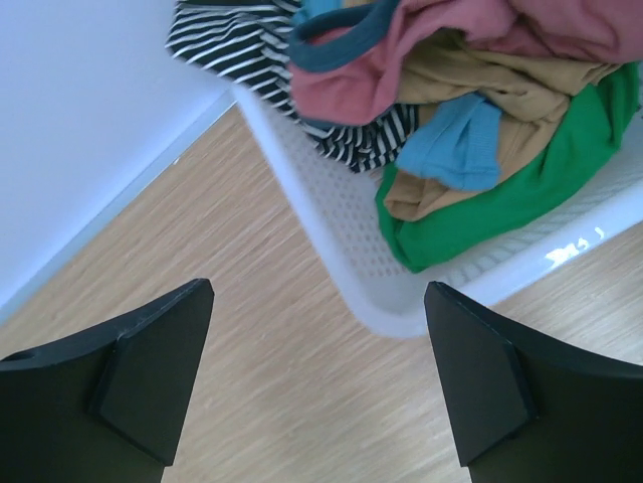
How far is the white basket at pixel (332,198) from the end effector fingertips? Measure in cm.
15.0 centimeters in a straight line.
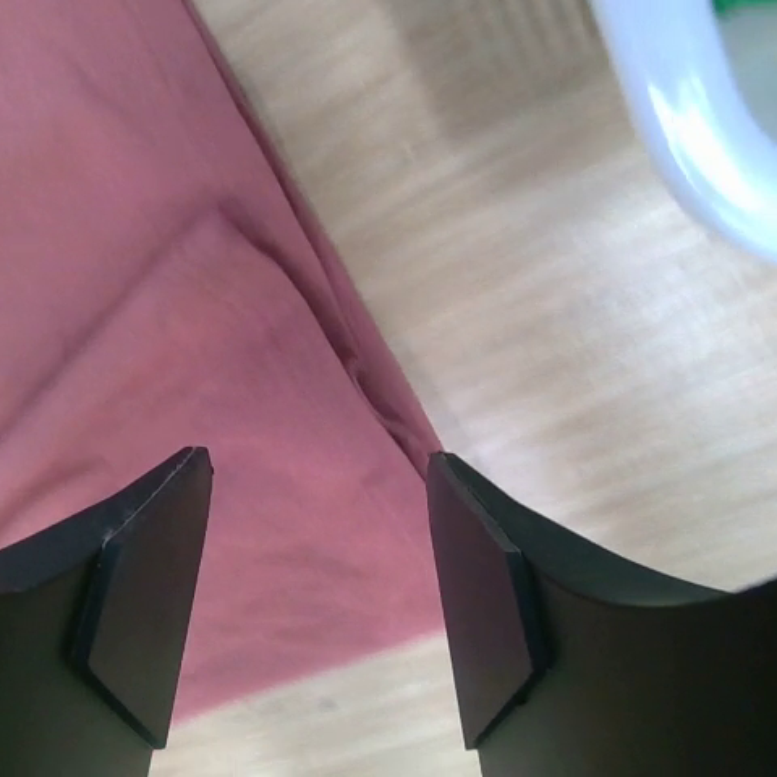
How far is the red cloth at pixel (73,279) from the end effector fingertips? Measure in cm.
12.9 centimeters in a straight line.
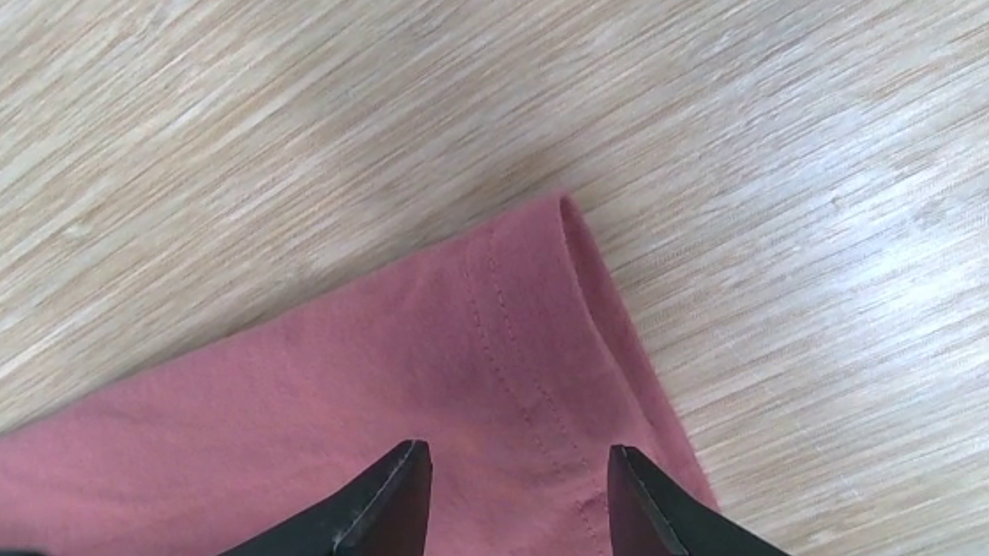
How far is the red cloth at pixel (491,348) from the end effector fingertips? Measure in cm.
3.2 centimeters in a straight line.
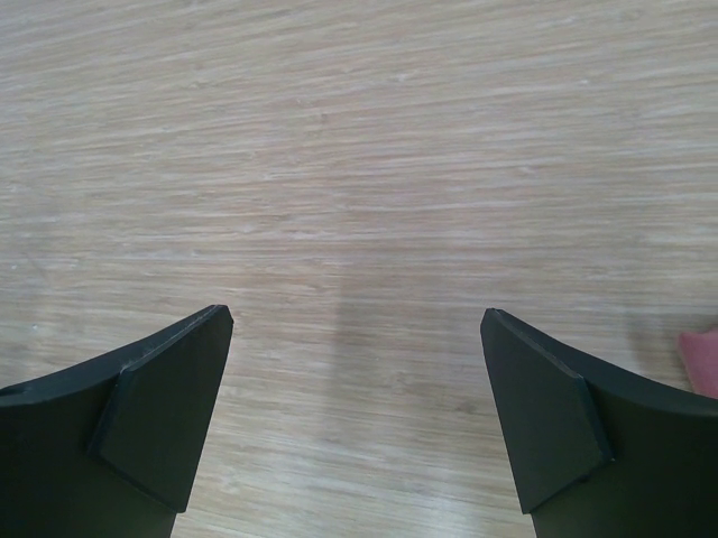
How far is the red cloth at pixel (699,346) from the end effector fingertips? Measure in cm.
13.6 centimeters in a straight line.
